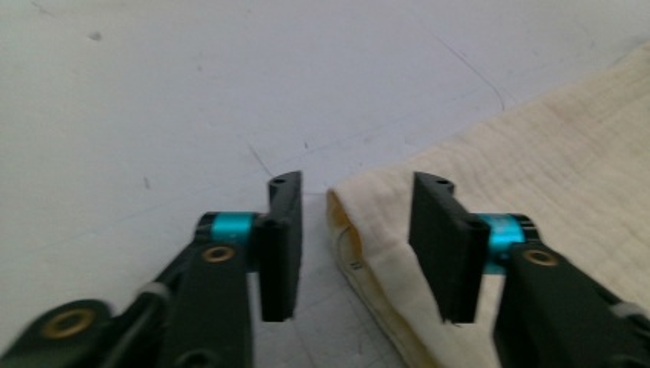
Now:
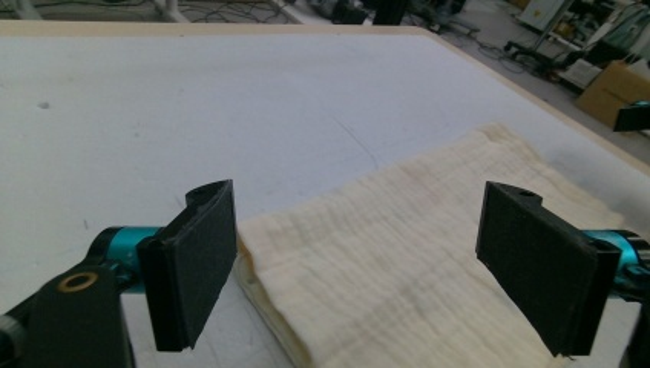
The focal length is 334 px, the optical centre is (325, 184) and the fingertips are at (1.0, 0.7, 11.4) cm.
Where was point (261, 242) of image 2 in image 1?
[369, 212]
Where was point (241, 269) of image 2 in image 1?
[342, 248]
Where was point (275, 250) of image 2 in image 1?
[386, 224]
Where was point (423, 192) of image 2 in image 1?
[581, 140]
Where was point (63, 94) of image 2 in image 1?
[115, 21]
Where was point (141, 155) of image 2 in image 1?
[206, 94]
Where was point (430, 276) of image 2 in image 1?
[608, 264]
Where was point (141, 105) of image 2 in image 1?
[203, 31]
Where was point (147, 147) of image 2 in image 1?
[213, 84]
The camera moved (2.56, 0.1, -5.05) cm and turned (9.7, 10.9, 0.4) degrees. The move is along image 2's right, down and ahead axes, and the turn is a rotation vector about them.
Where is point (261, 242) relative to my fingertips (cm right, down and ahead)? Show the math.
Same point in image 1: (369, 212)
Lens distortion: small
Without the rotation = (369, 212) rotated by (-9.7, -10.9, -0.4) degrees = (306, 270)
Shift in x = 306 - 261 = 45 px
Pixels from centre = 306 - 325 = -19 px
Depth = (focal length · move right - pixels from centre · move ahead) / shift = (334 · 2.56 - (-19) · (-5.05)) / 45 = (855.04 - 95.95) / 45 = 759.09 / 45 = 16.9 cm
Right of the camera = (x - centre x) · depth / focal length = (261 - 325) · 16.9 / 334 = -3.2 cm
Down from the camera = (y - centre y) · depth / focal length = (242 - 184) · 16.9 / 334 = 2.9 cm
From the fingertips = (right, down, depth) - fingertips = (-3.2, 2.9, 16.9) - (1.0, 0.7, 11.4) = (-4.2, 2.2, 5.5) cm
Is that point where the fingertips would close? no
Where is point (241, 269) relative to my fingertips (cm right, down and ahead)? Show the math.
Same point in image 1: (342, 248)
Lens distortion: small
Without the rotation = (342, 248) rotated by (-9.7, -10.9, -0.4) degrees = (278, 310)
Shift in y = 310 - 269 = 41 px
Pixels from centre = 310 - 184 = 126 px
Depth = (focal length · move down - pixels from centre · move ahead) / shift = (334 · 0.1 - 126 · (-5.05)) / 41 = (33.4 - (-636.3)) / 41 = 669.7 / 41 = 16.3 cm
Right of the camera = (x - centre x) · depth / focal length = (241 - 325) · 16.3 / 334 = -4.1 cm
Down from the camera = (y - centre y) · depth / focal length = (269 - 184) · 16.3 / 334 = 4.1 cm
From the fingertips = (right, down, depth) - fingertips = (-4.1, 4.1, 16.3) - (1.0, 0.7, 11.4) = (-5.1, 3.4, 4.9) cm
Is that point where the fingertips would close? no
